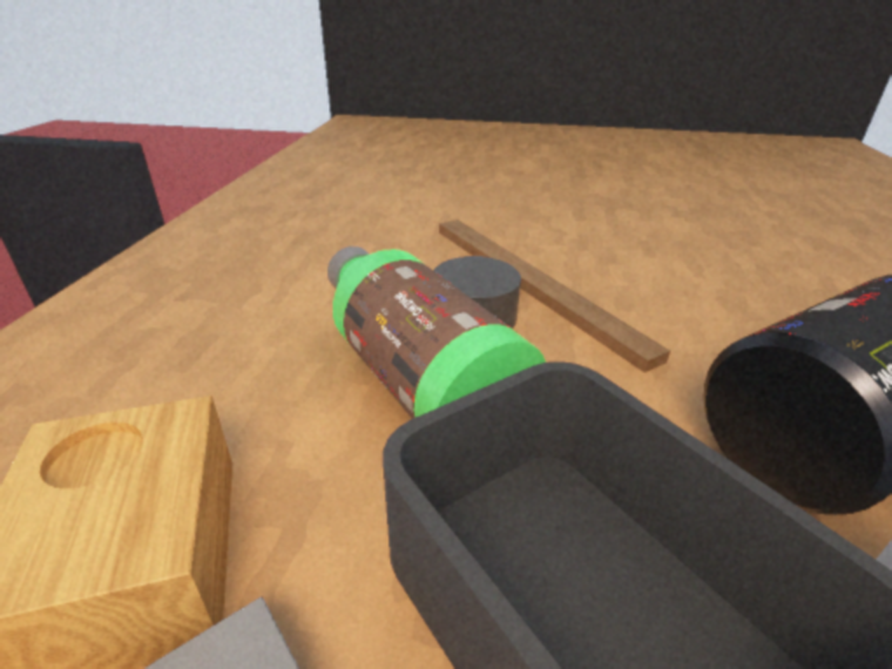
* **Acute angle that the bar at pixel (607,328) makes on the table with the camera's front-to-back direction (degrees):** 31 deg
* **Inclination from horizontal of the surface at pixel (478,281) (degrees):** 0 deg
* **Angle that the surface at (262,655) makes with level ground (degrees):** 0 deg
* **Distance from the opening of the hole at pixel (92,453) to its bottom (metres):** 0.005 metres
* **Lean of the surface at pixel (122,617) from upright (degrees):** 0 deg
